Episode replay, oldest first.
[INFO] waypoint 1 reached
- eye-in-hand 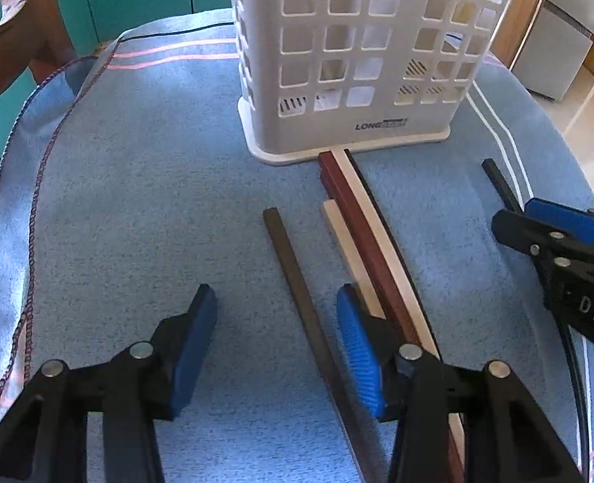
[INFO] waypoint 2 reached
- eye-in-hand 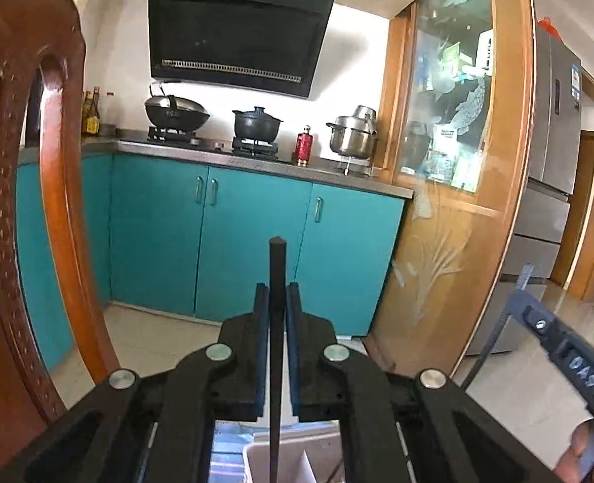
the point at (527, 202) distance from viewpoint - 119.0 cm
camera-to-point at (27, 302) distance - 63.3 cm
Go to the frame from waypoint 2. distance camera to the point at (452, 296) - 91.4 cm
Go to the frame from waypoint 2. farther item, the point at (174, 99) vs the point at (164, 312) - the point at (164, 312)
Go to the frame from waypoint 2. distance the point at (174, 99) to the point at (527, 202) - 167.9 cm
